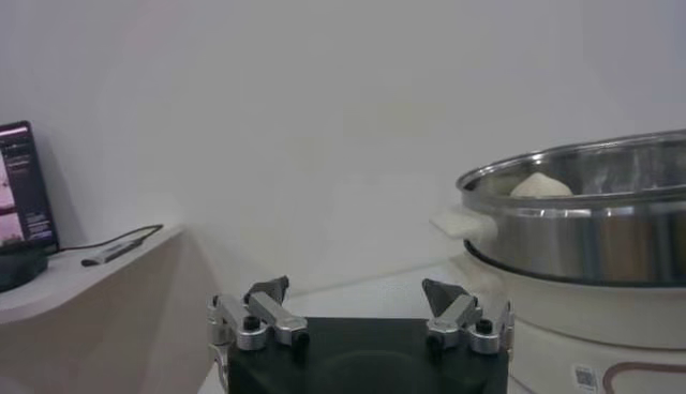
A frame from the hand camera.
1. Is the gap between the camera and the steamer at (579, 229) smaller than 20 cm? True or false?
false
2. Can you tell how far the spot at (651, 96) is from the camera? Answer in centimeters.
67.9 cm
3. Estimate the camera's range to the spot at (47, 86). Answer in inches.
27.2 in
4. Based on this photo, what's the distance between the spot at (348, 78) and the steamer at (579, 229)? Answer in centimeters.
51.5 cm
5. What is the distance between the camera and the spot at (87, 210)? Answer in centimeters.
73.0 cm
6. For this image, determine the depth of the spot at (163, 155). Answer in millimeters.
710 mm
